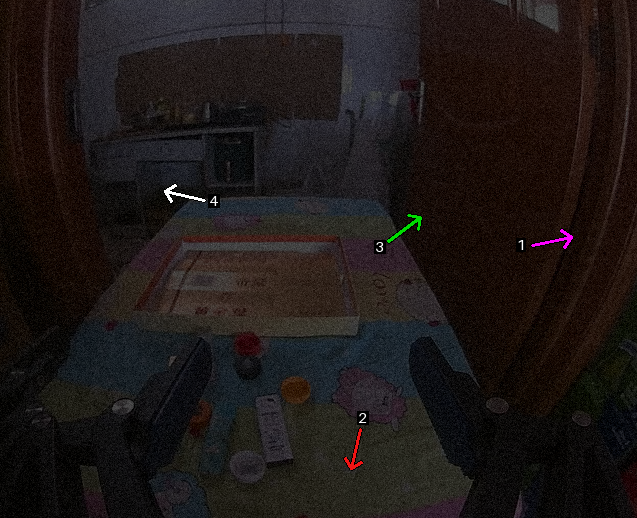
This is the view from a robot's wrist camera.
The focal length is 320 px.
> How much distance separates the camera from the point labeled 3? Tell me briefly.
The distance from the camera to the point labeled 3 is 116.1 centimeters.
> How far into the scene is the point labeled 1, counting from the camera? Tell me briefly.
In camera coordinates, the point labeled 1 has a depth of 46.0 centimeters.
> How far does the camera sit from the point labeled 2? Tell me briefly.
The point labeled 2 sits 23.9 centimeters from the camera.
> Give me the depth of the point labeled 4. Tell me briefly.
The camera sees the point labeled 4 at a depth of 210.4 centimeters.
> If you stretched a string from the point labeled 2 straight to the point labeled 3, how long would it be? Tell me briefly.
Measured in 3D, the distance from the point labeled 2 to the point labeled 3 is 104.7 centimeters.
